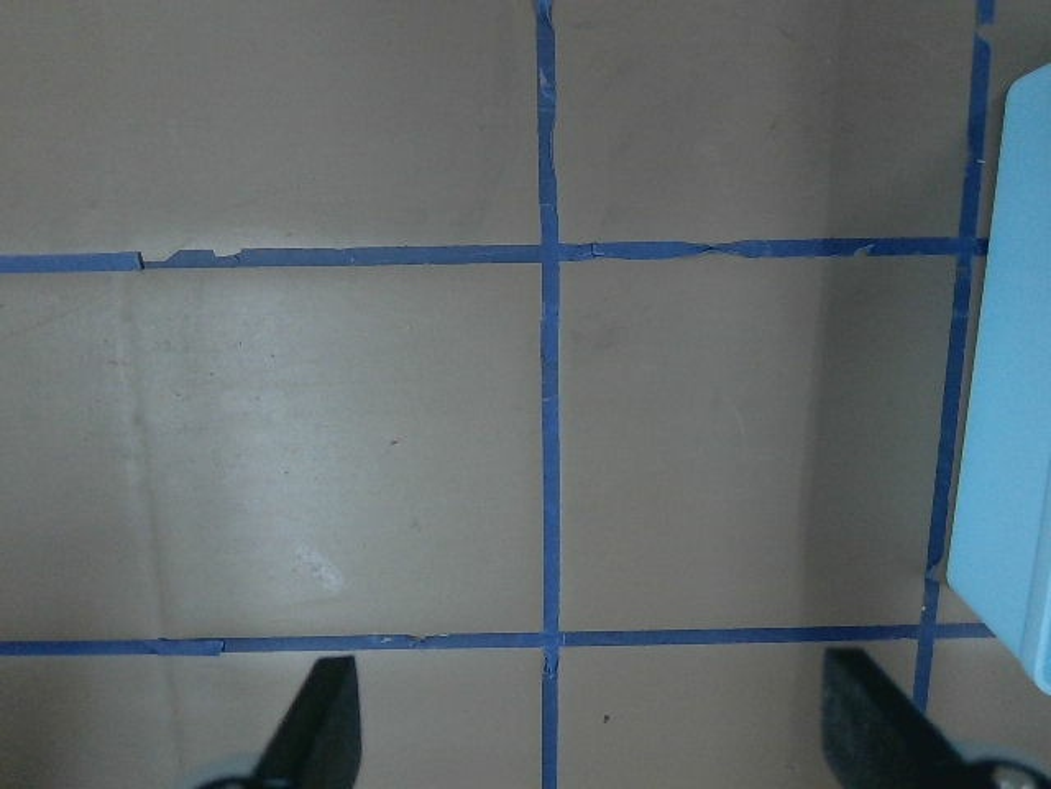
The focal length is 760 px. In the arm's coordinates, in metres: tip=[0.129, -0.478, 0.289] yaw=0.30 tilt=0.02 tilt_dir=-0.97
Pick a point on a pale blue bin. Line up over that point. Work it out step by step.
Pale blue bin: at (1002, 533)
Where the gripper would land: (546, 426)
Offset right in the image ~ 0.247 m
Offset up in the image ~ -0.059 m
Image right, in the arm's axes = (cos(yaw), sin(yaw)) = (cos(0.30), sin(0.30)) = (0.955, 0.296)
Image up, in the arm's axes = (-sin(yaw), cos(yaw)) = (-0.296, 0.955)
Move = offset right * image right + offset up * image up = 0.247 * (0.955, 0.296) + (-0.059) * (-0.296, 0.955) = (0.253, 0.017) m
Target = tip + move = (0.129, -0.478) + (0.253, 0.017) = (0.382, -0.461) m
Length of the move = sqrt(0.253**2 + 0.017**2) = 0.254 m
Lined up before the move (within 0.02 m)? 0.254 >= 0.02, so no
